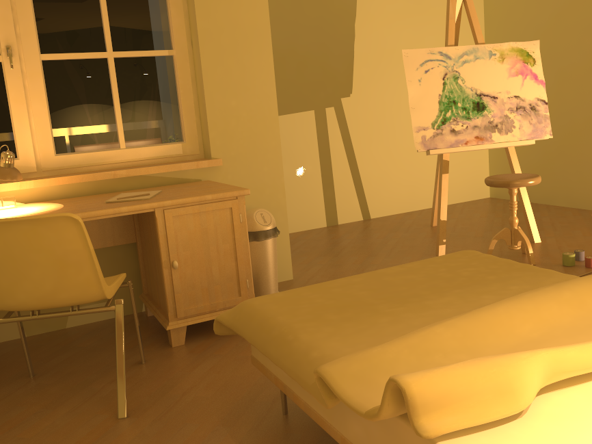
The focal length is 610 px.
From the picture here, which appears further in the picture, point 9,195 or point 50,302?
point 9,195

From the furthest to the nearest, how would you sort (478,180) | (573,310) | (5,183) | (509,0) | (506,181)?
1. (478,180)
2. (509,0)
3. (506,181)
4. (5,183)
5. (573,310)

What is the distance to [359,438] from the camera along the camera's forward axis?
1556 millimetres

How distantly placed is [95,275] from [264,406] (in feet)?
2.69

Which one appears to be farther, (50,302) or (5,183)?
(5,183)

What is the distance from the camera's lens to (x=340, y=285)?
7.47ft

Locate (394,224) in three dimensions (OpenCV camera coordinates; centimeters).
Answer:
(89, 2, 546)

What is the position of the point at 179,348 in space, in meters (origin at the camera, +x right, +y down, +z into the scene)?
(-0.56, 0.61, 2.95)

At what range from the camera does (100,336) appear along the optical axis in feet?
10.6

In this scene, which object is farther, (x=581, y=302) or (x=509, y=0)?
(x=509, y=0)

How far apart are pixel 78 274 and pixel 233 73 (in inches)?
69.1

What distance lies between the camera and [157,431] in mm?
2183

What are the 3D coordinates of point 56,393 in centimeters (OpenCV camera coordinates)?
(-100, 72, 258)

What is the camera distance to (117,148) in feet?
11.6

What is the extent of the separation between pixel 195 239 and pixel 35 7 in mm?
1570

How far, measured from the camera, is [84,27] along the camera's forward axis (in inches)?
134

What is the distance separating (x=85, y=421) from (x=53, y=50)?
2.05 metres

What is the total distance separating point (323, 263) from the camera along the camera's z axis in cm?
431

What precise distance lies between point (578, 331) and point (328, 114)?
4091mm

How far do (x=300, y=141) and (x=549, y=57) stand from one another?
2409mm

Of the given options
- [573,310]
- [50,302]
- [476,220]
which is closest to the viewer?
[573,310]

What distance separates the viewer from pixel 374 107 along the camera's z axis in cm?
570

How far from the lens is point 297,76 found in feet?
17.5
